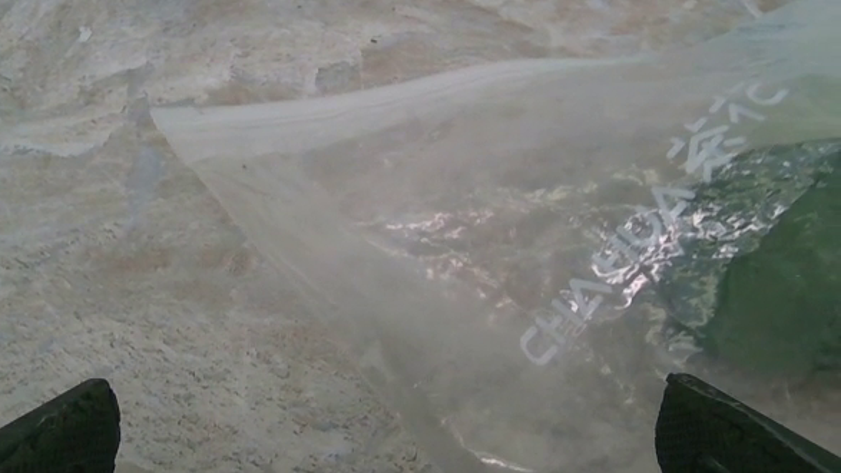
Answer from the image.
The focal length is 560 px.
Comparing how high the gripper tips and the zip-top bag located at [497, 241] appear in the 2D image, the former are lower.
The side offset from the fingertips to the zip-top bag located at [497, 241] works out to 3.5 cm right.
